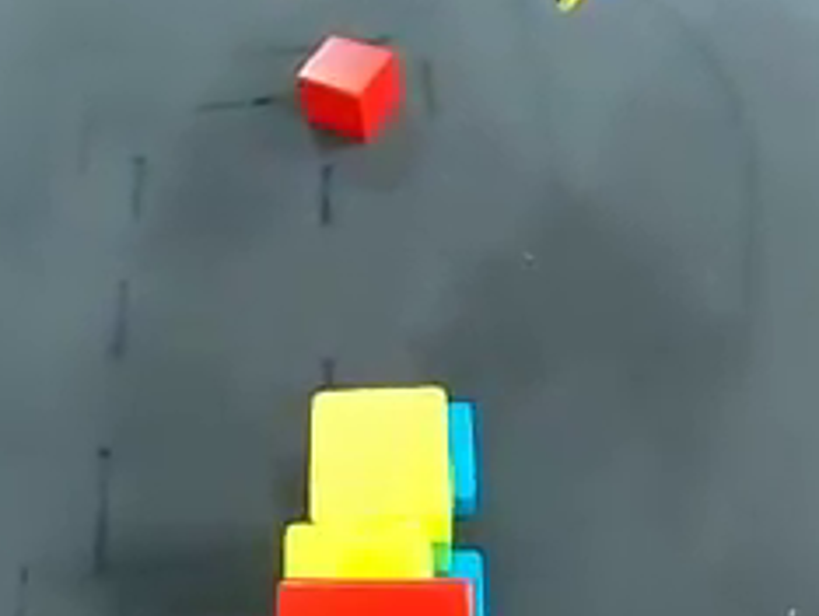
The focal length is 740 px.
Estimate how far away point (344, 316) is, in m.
0.275
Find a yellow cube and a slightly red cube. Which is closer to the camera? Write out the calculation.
Yellow cube: pixel (379, 463), depth ≈ 15.9 cm
Slightly red cube: pixel (348, 85), depth ≈ 28.0 cm
Compare the depths: 15.9 < 28.0
Closer to the camera: yellow cube
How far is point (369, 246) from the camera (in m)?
0.285
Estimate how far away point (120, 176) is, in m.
0.312
